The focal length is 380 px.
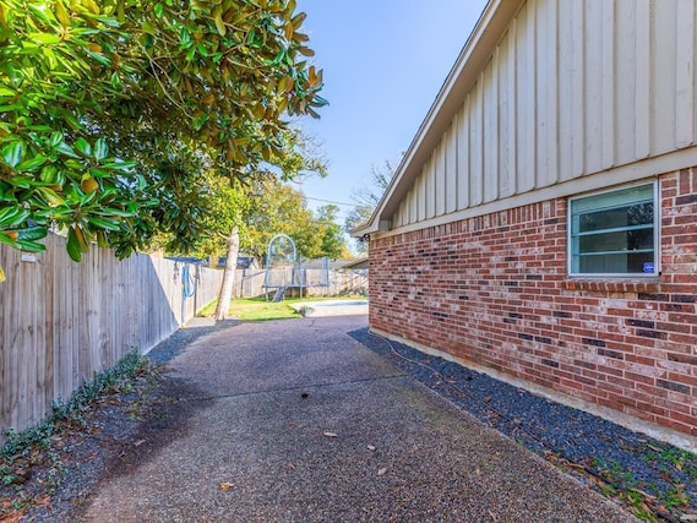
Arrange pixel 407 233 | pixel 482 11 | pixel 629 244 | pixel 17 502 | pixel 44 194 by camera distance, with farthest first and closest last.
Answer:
pixel 407 233 > pixel 482 11 > pixel 629 244 > pixel 17 502 > pixel 44 194

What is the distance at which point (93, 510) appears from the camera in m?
2.52

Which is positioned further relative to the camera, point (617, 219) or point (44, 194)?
point (617, 219)

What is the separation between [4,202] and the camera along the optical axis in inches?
69.5

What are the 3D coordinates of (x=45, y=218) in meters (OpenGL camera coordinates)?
(-1.50, 0.21, -1.92)

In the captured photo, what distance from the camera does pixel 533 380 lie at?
4.50 meters

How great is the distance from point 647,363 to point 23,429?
5.34 m

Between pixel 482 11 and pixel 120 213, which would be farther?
pixel 482 11

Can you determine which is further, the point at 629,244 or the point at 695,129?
the point at 629,244

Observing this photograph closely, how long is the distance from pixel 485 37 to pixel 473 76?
21.3 inches

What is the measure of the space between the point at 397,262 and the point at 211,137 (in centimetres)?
497

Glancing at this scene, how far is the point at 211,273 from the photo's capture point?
18.1 metres

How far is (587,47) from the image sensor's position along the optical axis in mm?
3924

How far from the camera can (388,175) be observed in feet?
96.9

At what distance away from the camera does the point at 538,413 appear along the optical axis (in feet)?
12.8

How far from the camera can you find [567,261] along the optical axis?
4.18 metres

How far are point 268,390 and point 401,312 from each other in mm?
3365

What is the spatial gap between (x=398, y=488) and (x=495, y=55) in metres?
5.47

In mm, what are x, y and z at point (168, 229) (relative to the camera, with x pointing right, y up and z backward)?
(-2173, 385, -4627)

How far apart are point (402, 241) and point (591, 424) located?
4620 mm

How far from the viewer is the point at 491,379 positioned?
5.07m

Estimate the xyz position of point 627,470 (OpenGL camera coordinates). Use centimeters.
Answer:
(210, -157, -279)

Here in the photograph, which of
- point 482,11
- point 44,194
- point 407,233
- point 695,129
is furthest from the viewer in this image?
point 407,233
